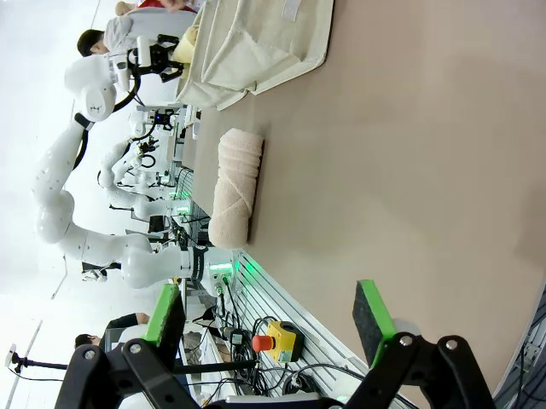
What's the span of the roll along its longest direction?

approximately 209mm

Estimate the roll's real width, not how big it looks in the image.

approximately 75mm

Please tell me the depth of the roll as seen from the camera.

approximately 537mm

